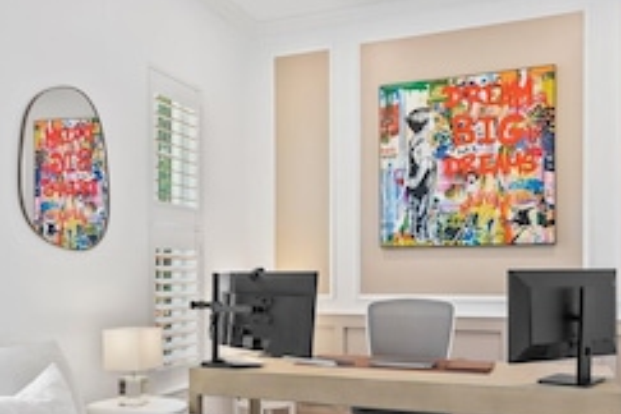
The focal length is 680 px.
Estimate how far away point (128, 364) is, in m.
3.172
